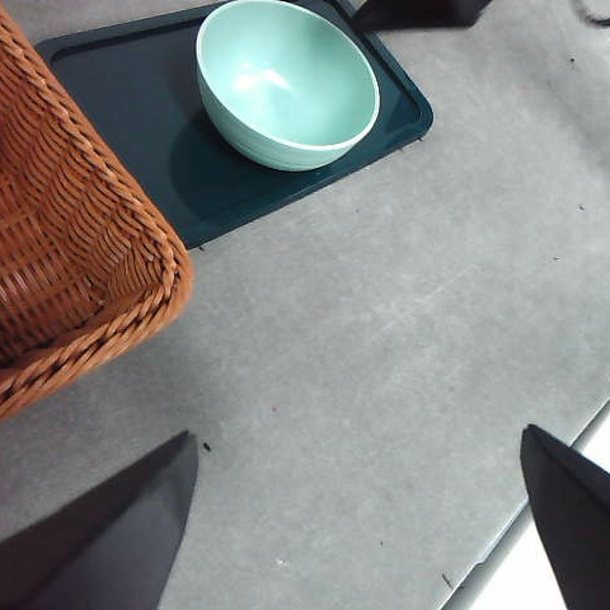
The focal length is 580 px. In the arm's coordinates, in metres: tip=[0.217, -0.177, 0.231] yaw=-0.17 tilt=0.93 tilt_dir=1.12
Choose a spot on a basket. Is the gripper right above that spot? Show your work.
Basket: at (90, 272)
Where the gripper would land: (222, 557)
Offset right in the image ≈ -0.090 m
Offset up in the image ≈ 0.137 m
Image right, in the arm's axes = (cos(yaw), sin(yaw)) = (cos(-0.17), sin(-0.17)) = (0.986, -0.169)
Image up, in the arm's axes = (-sin(yaw), cos(yaw)) = (0.169, 0.986)
Move = offset right × image right + offset up × image up = -0.090 × (0.986, -0.169) + 0.137 × (0.169, 0.986) = (-0.066, 0.150) m
New position = tip + move = (0.217, -0.177) + (-0.066, 0.150) = (0.151, -0.027) m
Length of the move = √((-0.066)² + 0.150²) = 0.164 m
Lined up (within 0.02 m)? 0.164 ≥ 0.02, so no
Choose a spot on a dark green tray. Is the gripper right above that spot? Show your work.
Dark green tray: at (130, 73)
Where the gripper would land: (222, 557)
Offset right in the image ≈ -0.100 m
Offset up in the image ≈ 0.292 m
Image right, in the arm's axes = (cos(yaw), sin(yaw)) = (cos(-0.17), sin(-0.17)) = (0.986, -0.169)
Image up, in the arm's axes = (-sin(yaw), cos(yaw)) = (0.169, 0.986)
Move = offset right × image right + offset up × image up = -0.100 × (0.986, -0.169) + 0.292 × (0.169, 0.986) = (-0.049, 0.305) m
New position = tip + move = (0.217, -0.177) + (-0.049, 0.305) = (0.168, 0.128) m
Length of the move = √((-0.049)² + 0.305²) = 0.309 m
Lined up (within 0.02 m)? 0.309 ≥ 0.02, so no
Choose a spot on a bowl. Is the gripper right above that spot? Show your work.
Bowl: at (289, 88)
Where the gripper would land: (222, 557)
Offset right in the image ≈ 0.006 m
Offset up in the image ≈ 0.318 m
Image right, in the arm's axes = (cos(yaw), sin(yaw)) = (cos(-0.17), sin(-0.17)) = (0.986, -0.169)
Image up, in the arm's axes = (-sin(yaw), cos(yaw)) = (0.169, 0.986)
Move = offset right × image right + offset up × image up = 0.006 × (0.986, -0.169) + 0.318 × (0.169, 0.986) = (0.060, 0.313) m
New position = tip + move = (0.217, -0.177) + (0.060, 0.313) = (0.277, 0.136) m
Length of the move = √(0.060² + 0.313²) = 0.319 m
Lined up (within 0.02 m)? 0.319 ≥ 0.02, so no
